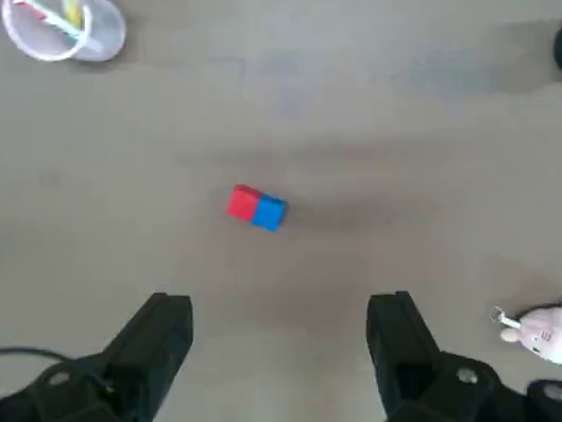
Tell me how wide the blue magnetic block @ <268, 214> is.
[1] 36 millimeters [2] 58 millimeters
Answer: 1
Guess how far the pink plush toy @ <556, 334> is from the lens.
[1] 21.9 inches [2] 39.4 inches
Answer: 1
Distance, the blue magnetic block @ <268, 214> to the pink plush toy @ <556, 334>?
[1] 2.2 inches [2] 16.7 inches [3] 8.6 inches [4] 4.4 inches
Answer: 2
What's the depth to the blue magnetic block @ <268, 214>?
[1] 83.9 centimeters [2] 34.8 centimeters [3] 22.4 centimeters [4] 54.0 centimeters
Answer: 4
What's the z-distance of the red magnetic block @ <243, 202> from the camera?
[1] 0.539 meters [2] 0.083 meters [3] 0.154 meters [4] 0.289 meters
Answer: 1
